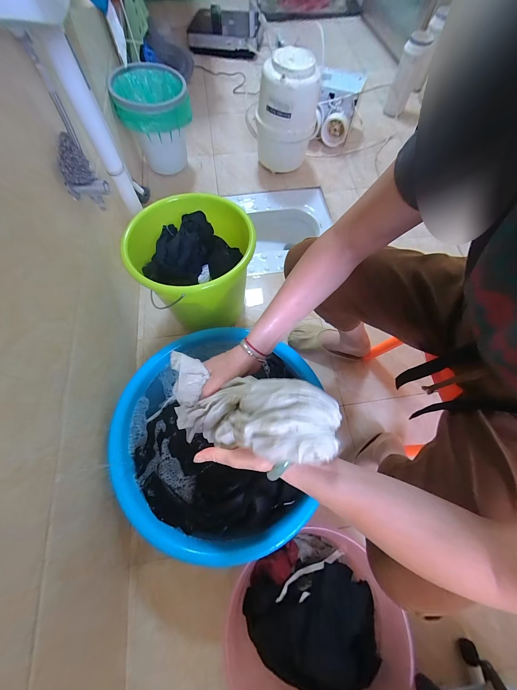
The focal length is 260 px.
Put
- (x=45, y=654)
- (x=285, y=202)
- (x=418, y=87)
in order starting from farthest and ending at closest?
(x=418, y=87)
(x=285, y=202)
(x=45, y=654)

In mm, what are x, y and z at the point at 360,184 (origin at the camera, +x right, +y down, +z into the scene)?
(450, -712, 1136)

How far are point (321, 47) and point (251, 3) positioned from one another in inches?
27.08

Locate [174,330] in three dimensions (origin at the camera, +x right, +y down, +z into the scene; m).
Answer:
(-0.278, -0.047, 0.851)

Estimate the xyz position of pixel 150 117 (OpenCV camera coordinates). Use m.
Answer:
(-0.361, -0.762, 0.861)

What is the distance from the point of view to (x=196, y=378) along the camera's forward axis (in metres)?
0.410

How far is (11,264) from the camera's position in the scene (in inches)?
15.94

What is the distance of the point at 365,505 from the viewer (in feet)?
0.892

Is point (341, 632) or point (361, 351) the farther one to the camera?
point (361, 351)

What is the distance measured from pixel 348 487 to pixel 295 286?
0.865ft

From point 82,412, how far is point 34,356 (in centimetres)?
16.0

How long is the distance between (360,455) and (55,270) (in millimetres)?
806

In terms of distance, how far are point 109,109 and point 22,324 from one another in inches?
35.94

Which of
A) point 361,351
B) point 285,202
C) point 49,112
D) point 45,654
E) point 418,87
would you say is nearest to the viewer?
point 45,654

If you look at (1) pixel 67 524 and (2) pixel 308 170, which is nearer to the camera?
(1) pixel 67 524

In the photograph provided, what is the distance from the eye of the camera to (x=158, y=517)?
1.762ft

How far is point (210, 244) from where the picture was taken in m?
0.719

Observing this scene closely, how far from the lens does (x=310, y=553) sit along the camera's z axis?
59.6 centimetres

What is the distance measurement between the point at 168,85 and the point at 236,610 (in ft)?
5.236

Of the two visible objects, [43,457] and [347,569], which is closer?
[43,457]

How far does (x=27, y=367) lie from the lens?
0.413 m

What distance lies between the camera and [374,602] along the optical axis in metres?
0.542

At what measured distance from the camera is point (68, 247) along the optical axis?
1.813 ft
